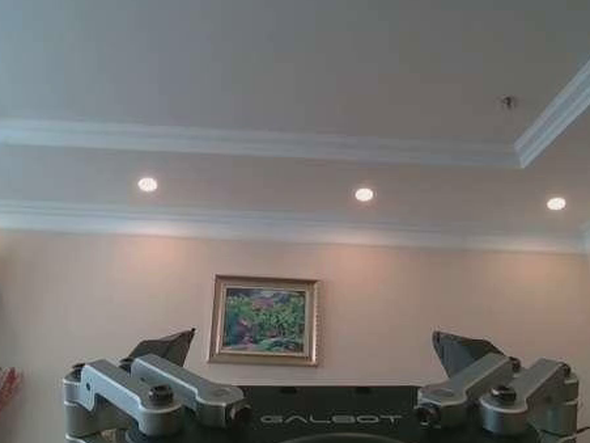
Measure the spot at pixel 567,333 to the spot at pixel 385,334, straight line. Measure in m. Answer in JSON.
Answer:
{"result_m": 1.346}
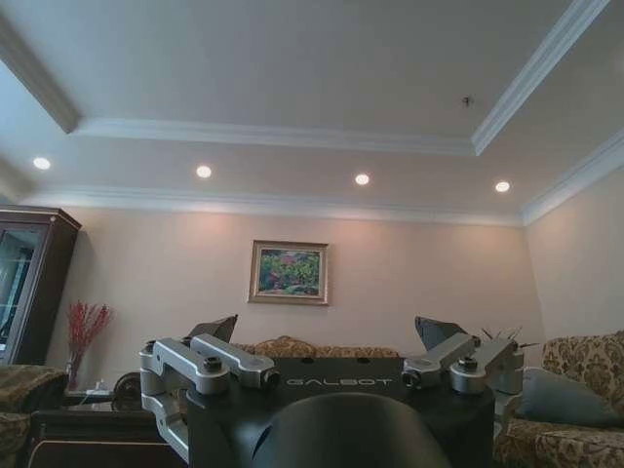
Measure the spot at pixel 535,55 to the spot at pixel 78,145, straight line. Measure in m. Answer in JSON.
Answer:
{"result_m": 3.440}
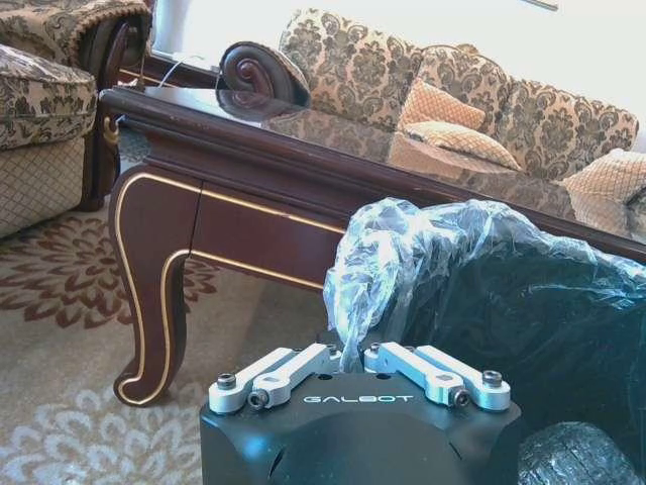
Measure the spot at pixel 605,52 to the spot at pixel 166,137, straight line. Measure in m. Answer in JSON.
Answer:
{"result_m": 2.646}
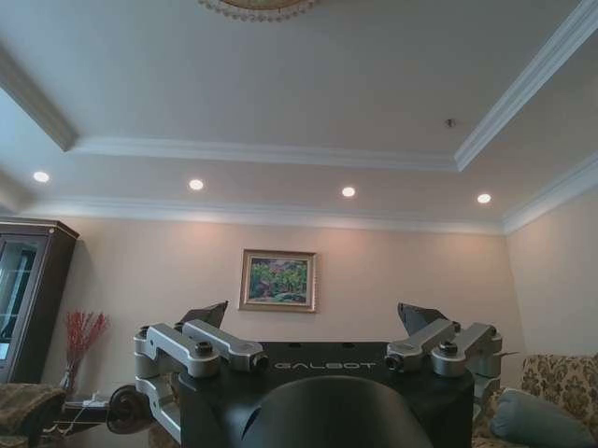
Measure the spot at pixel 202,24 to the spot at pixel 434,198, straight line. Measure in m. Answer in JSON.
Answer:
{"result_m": 2.618}
